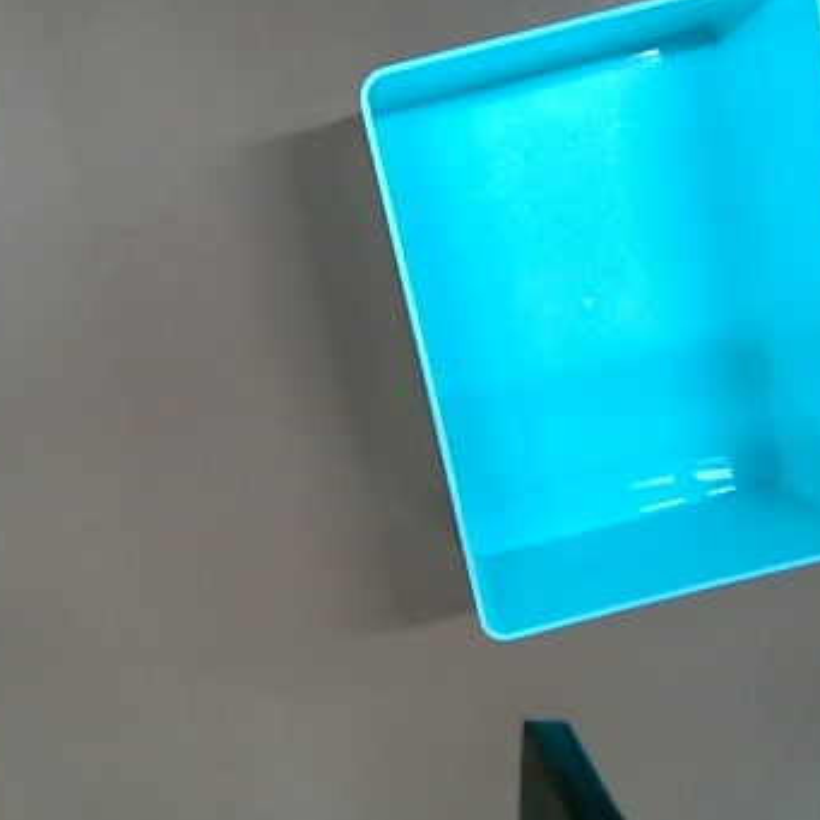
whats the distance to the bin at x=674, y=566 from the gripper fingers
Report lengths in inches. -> Roughly 17.7in
